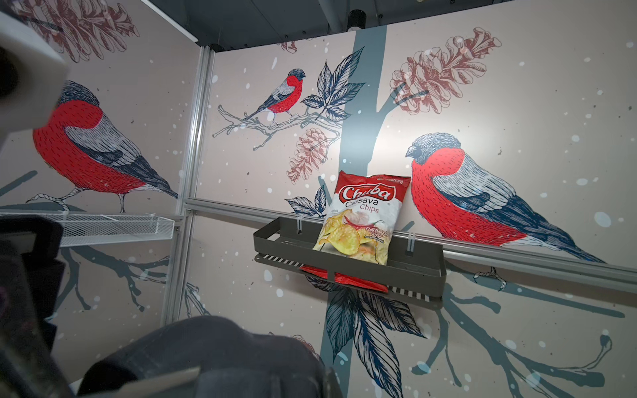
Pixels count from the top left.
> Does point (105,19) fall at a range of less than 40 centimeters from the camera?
No.
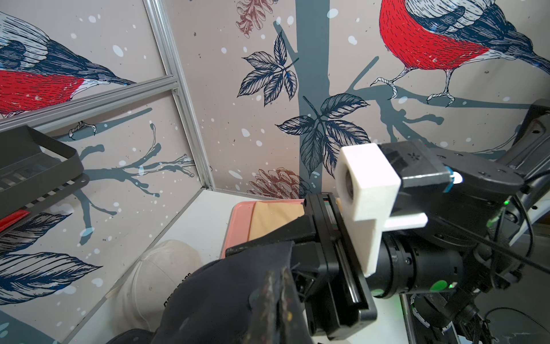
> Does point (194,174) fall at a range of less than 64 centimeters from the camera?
No.
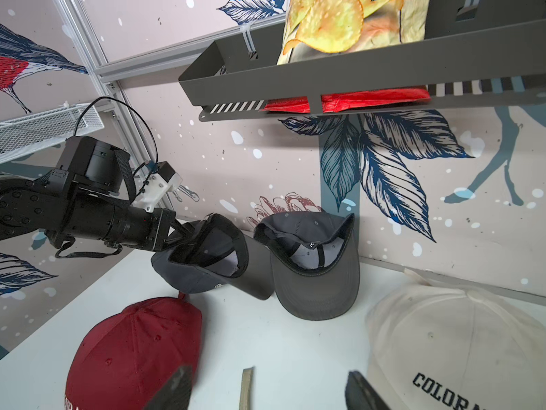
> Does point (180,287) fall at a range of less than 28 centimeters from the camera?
No.
